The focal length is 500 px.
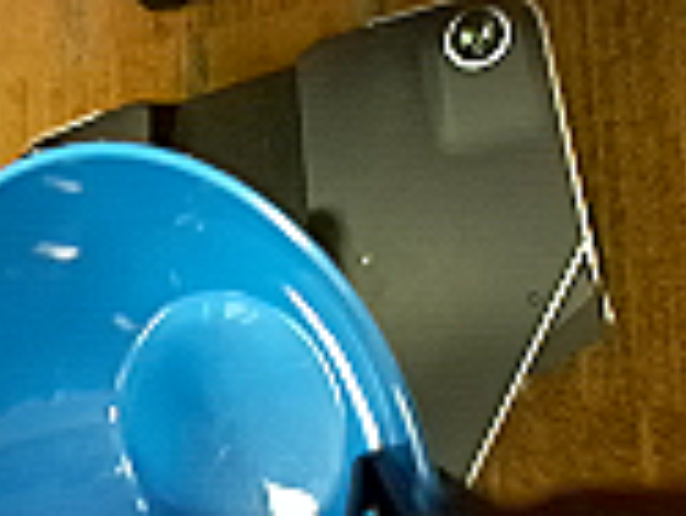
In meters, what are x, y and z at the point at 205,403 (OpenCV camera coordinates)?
(-0.048, 0.051, 0.171)

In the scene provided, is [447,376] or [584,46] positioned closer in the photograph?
[447,376]

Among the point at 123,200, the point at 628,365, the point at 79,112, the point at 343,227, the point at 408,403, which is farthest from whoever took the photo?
the point at 79,112

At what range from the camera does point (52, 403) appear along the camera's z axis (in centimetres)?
17.1

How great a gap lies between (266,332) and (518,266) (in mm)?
291

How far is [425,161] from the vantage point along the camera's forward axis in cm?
44.3

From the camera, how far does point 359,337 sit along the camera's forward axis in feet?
0.416

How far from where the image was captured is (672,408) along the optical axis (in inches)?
24.17

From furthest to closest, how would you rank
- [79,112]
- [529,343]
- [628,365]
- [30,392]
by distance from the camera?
[79,112] > [628,365] > [529,343] > [30,392]

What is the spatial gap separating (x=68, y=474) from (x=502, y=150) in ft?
1.253

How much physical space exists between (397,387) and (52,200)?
0.372 ft

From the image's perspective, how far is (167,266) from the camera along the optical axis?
6.56 inches

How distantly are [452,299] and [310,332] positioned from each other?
11.02 inches

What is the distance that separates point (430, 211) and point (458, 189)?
29 millimetres

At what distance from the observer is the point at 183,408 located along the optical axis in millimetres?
174

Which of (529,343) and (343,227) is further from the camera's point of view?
(343,227)

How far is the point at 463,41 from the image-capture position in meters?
0.438

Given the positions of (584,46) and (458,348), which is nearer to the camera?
(458,348)

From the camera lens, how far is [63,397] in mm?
174

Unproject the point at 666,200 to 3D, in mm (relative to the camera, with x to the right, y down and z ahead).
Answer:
(394, -71, 626)

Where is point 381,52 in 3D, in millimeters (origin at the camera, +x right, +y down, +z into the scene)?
(36, -196, 473)

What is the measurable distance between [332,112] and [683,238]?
1.503 ft

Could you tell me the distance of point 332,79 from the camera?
1.592 ft
